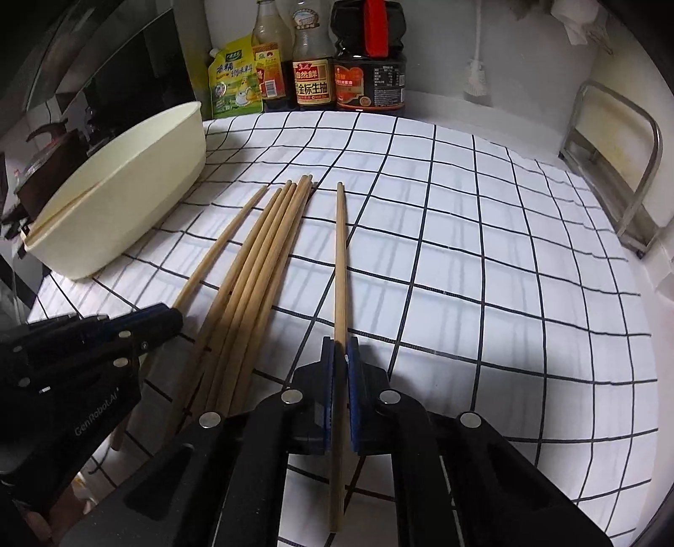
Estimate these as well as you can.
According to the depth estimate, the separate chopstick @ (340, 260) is 16.2 cm from the camera.
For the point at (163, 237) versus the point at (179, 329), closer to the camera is the point at (179, 329).
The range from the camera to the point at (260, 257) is 16.7 cm.
